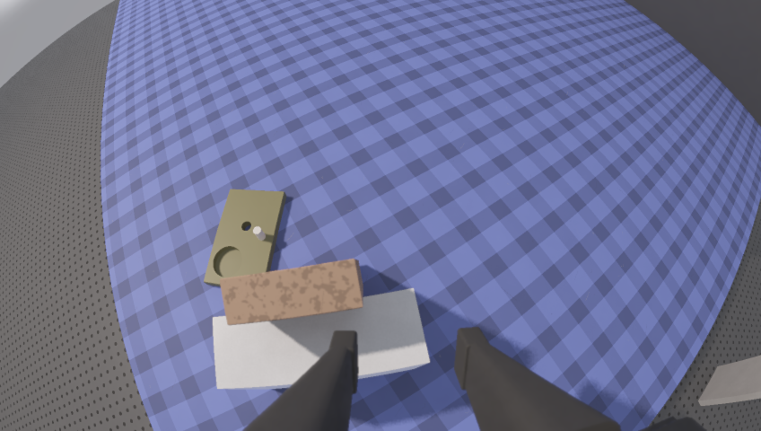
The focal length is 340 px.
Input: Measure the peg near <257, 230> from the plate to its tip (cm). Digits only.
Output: 1.4
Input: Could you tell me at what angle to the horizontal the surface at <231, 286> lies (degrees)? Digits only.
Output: 20
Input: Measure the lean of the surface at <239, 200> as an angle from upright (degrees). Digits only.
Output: 90
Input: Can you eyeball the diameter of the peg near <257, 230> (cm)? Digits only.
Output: 0.7
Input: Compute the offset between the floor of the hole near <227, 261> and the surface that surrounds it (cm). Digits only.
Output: 0.6
